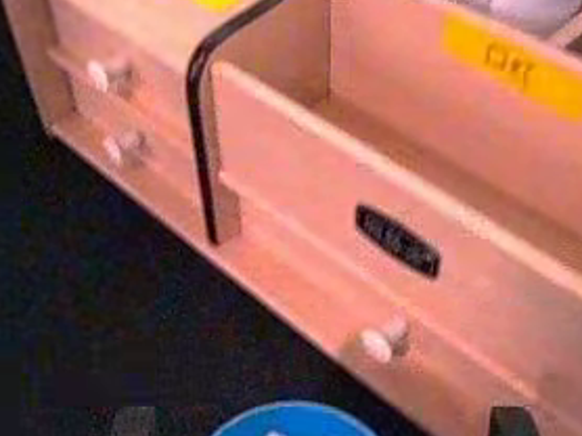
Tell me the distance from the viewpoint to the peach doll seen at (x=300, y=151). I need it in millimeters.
no peach doll visible
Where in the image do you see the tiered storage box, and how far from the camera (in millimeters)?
(x=310, y=195), 256 mm
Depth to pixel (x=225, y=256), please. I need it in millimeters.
315 mm
